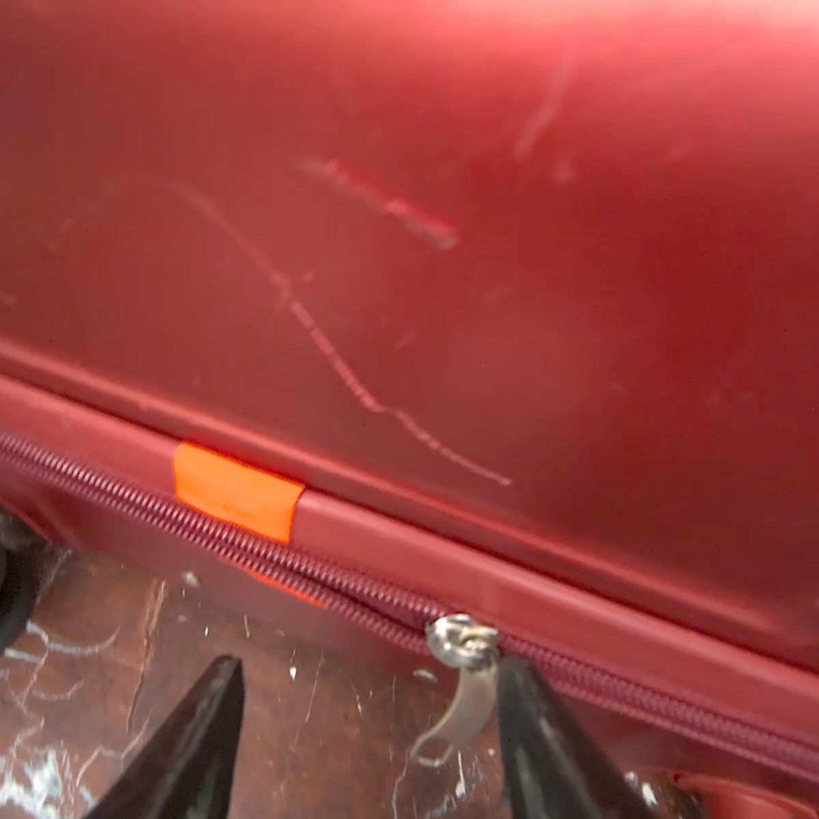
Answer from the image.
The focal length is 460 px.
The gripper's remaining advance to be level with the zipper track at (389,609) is 15 mm.
